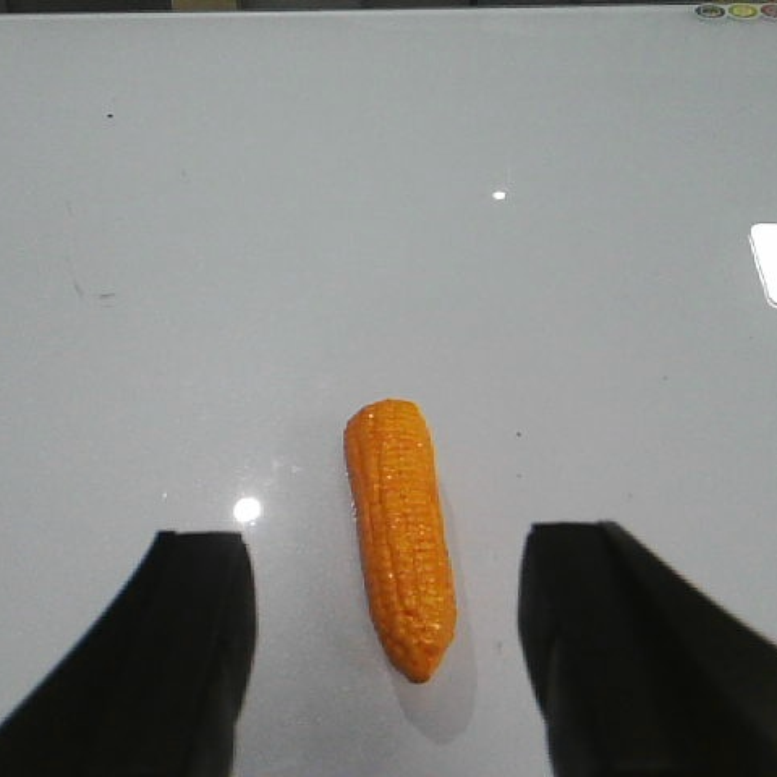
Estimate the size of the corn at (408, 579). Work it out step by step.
True span ≈ 13.0 cm
Endpoints: (381, 402), (424, 680)
Span in the image = √((424 − 381)² + (680 − 402)²) = 281 px
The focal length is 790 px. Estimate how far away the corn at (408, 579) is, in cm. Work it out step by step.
Depth = focal length × true span / span in the image = 790 × 13.0 / 281 = 36.5 cm
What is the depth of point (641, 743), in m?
0.075
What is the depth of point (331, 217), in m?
0.561
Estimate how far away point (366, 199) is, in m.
0.571
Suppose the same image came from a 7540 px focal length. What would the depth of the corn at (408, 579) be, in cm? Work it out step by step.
Depth = focal length × true span / span in the image = 7540 × 13.0 / 281 = 348.8 cm
